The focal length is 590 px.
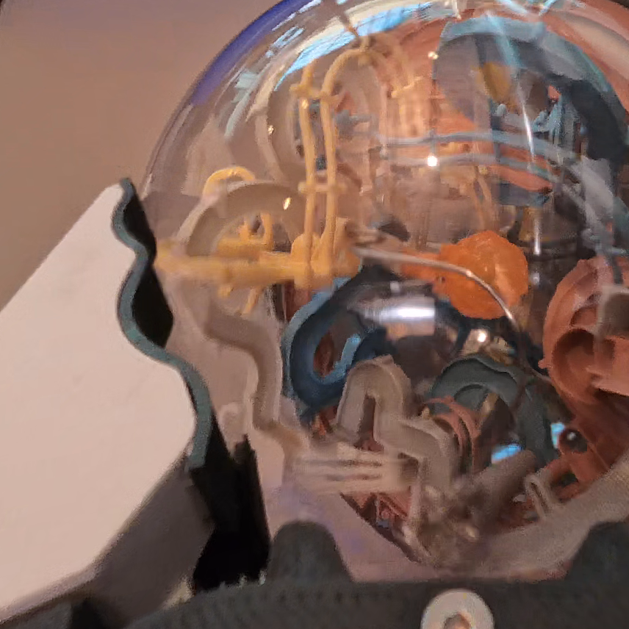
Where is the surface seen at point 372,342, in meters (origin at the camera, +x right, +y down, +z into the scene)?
(0.014, 0.005, 0.135)

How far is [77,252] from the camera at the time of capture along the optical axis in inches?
4.43

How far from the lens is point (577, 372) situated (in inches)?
4.77

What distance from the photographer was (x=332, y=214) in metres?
0.139

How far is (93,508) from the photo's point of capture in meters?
0.074

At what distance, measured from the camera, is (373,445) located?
0.135 m

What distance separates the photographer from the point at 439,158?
0.133 m

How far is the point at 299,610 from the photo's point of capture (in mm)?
57

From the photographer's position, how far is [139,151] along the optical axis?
1.239ft

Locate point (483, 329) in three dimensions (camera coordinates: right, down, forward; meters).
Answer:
(0.038, 0.003, 0.128)

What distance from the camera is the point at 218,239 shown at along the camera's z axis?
0.148 m
